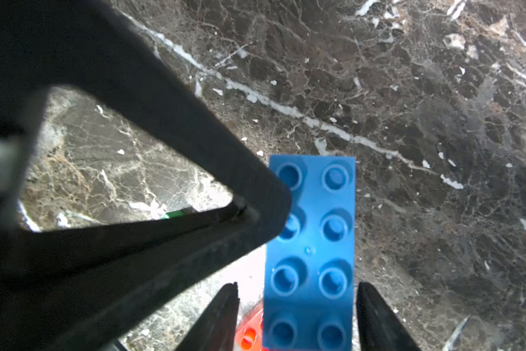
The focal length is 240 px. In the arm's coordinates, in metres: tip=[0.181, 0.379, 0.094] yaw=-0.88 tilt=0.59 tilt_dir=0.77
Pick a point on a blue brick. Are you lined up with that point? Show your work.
Blue brick: at (309, 234)
Where the gripper would land: (296, 294)
Gap right in the image ≈ 0.005 m
Gap up in the image ≈ 0.025 m
Image right, in the arm's axes = (cos(yaw), sin(yaw)) = (cos(-0.88), sin(-0.88)) = (0.637, -0.771)
Image up, in the arm's axes = (-sin(yaw), cos(yaw)) = (0.771, 0.637)
Move = gap right · image right + gap up · image up = 0.005 · (0.637, -0.771) + 0.025 · (0.771, 0.637) = (0.022, 0.012) m
New position = tip + move = (0.181, 0.379) + (0.022, 0.012) = (0.203, 0.391) m
Distance to move = √(0.022² + 0.012²) = 0.025 m
Lined up (within 0.02 m)? 0.025 ≥ 0.02, so no
